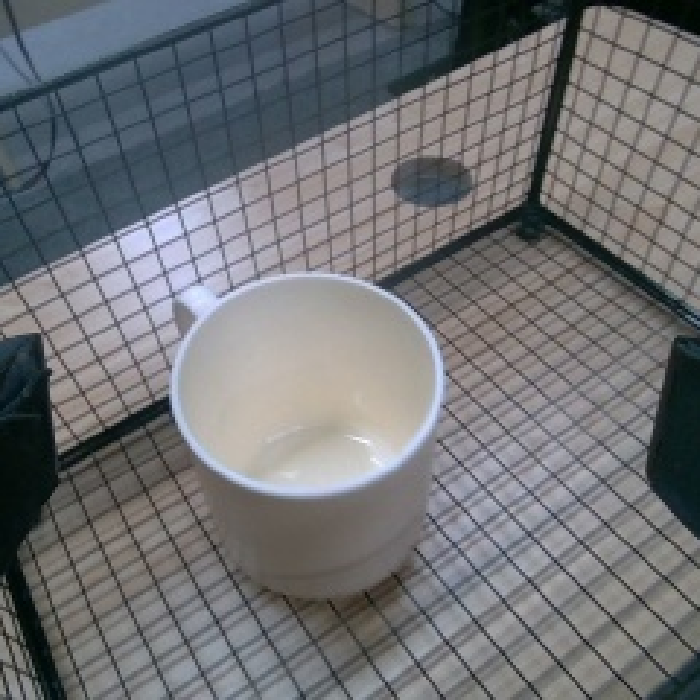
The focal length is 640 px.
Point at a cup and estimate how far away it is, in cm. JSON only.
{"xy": [310, 366], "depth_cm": 25.5}
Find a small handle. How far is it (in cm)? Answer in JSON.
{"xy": [196, 298], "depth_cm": 23.7}
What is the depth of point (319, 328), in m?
0.239
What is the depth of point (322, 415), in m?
0.276
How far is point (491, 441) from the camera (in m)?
0.279
